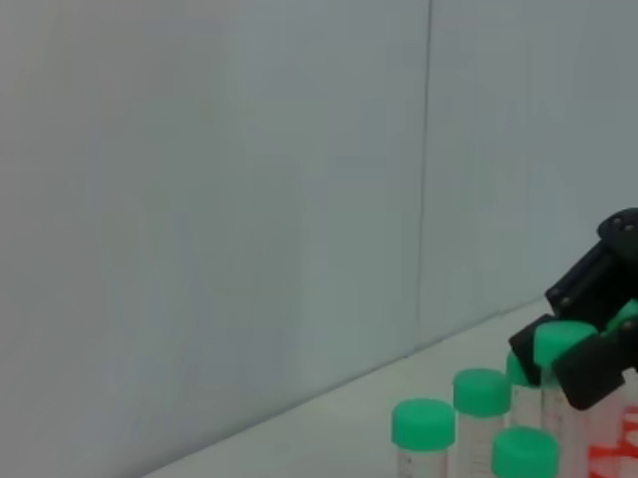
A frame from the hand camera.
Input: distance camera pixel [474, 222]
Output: 29.1 inches
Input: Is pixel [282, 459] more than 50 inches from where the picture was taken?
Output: no
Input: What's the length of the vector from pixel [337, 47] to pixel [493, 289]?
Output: 9.9 inches
